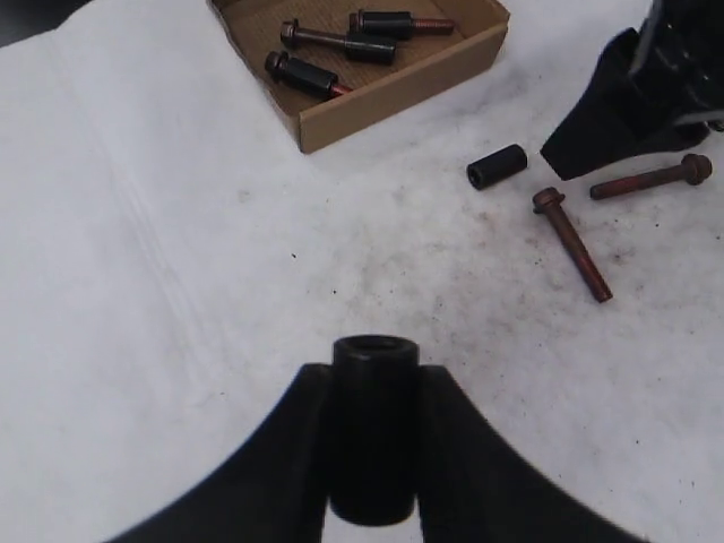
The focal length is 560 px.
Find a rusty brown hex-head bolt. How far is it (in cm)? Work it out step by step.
Location: (570, 242)
Opposite edges: (543, 190), (595, 299)
Size in the image = √((595 − 543)² + (299 − 190)²) = 121 px
Real size ≈ 7.1 cm
Depth = focal length × real size / size in the image = 560 × 7.1 / 121 = 32.9 cm
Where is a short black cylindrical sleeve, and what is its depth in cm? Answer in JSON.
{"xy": [376, 451], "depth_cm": 10.4}
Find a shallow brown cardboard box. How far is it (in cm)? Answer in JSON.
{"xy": [385, 100], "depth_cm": 35.4}
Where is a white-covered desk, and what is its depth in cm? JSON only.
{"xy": [171, 295], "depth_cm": 32.1}
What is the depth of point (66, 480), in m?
0.28
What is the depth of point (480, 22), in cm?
38.3
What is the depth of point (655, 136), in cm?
21.5
